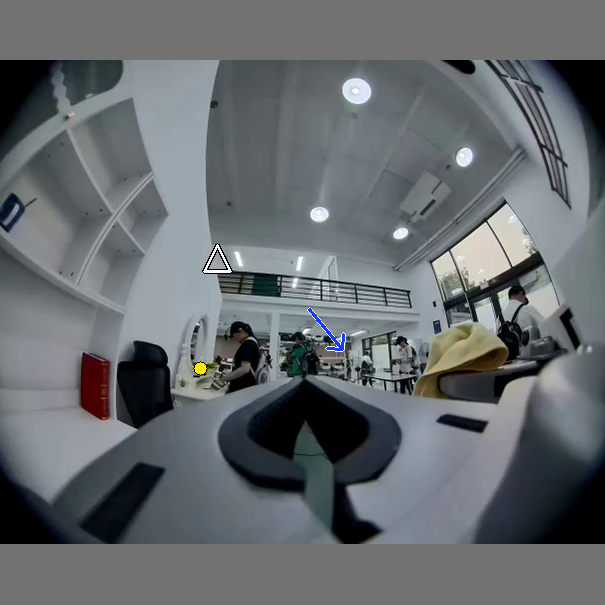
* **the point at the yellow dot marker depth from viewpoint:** 1.55 m
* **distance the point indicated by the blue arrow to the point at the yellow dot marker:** 4.11 m
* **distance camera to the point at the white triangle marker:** 5.07 m
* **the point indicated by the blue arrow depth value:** 4.68 m
